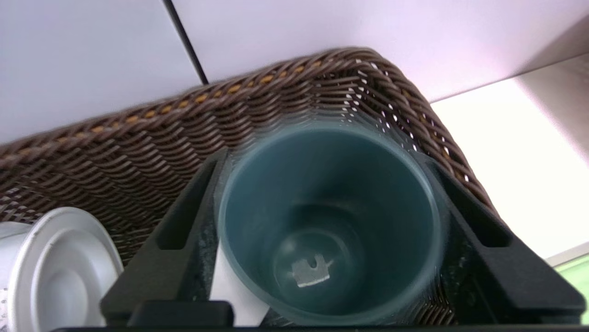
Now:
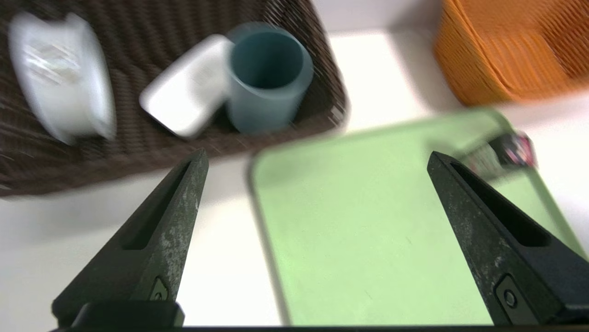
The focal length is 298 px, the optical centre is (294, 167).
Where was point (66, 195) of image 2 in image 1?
out of view
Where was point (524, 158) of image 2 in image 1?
out of view
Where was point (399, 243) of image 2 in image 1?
out of view
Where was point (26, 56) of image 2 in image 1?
out of view
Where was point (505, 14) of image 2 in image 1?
out of view
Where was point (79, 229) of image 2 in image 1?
out of view
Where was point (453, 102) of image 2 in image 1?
out of view
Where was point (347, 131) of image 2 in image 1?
hidden
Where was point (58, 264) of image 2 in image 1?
out of view
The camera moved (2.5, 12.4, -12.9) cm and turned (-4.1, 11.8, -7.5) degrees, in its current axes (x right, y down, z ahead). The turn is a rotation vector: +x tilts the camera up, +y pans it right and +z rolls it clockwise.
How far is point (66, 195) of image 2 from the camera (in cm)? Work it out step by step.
In image 1: out of view, so can't triangulate
Depth ≈ 29.5 cm
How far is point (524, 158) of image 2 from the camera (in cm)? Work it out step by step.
In image 1: out of view, so can't triangulate
Depth ≈ 31.8 cm
